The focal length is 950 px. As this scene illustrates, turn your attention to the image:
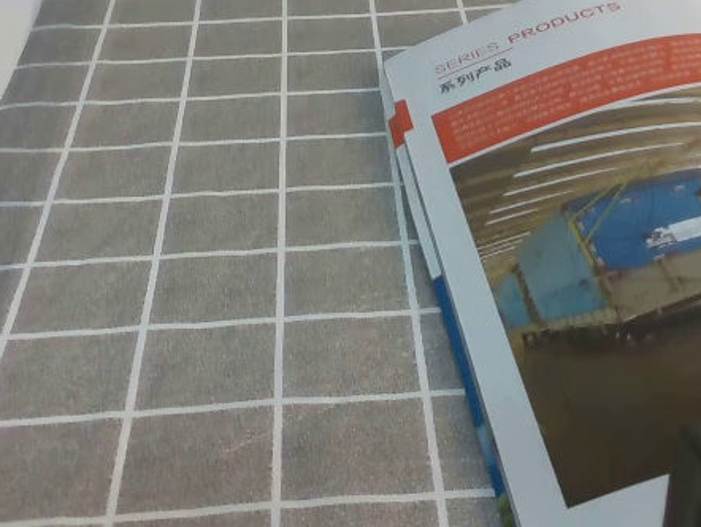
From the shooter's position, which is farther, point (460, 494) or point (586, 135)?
point (586, 135)

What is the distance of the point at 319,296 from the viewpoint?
0.343 meters

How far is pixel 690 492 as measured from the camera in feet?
0.335

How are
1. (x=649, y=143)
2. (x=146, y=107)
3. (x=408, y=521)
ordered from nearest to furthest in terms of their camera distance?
(x=408, y=521) → (x=649, y=143) → (x=146, y=107)

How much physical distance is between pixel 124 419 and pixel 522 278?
13.6cm

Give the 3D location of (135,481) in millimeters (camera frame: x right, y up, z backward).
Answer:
(-63, -64, -285)

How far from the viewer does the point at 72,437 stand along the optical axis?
0.982ft

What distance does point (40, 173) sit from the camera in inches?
16.16

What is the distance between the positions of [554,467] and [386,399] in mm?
59

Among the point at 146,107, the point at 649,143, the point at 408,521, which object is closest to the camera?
the point at 408,521

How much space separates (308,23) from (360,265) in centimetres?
20.4

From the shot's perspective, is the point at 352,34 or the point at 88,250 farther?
the point at 352,34

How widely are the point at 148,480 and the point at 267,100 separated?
218 millimetres

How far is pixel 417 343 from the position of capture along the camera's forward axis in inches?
12.67

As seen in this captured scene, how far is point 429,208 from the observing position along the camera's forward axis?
0.362 m

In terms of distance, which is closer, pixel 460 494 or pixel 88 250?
pixel 460 494

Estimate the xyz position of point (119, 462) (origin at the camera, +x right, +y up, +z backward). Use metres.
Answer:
(-0.069, -0.060, -0.290)

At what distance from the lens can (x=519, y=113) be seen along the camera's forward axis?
0.373 meters

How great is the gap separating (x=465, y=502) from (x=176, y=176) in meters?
0.200

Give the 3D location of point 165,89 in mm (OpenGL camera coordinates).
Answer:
(-89, 84, -462)

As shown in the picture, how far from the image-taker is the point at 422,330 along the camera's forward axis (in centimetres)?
32.6

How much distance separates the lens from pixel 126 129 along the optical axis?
436 mm

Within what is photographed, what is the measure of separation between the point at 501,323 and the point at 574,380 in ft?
0.111
